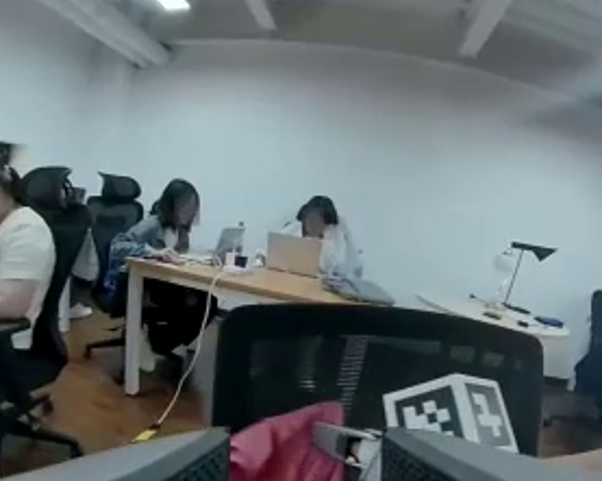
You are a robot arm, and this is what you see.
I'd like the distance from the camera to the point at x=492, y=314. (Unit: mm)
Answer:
1671 mm
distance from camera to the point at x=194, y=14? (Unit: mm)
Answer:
2768 mm
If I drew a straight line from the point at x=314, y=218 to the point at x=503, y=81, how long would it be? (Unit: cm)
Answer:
207.1 cm
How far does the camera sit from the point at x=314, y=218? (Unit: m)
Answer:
2.008 m
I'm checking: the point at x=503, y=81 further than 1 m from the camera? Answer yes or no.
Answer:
yes
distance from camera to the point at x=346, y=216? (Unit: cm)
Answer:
272.5 cm
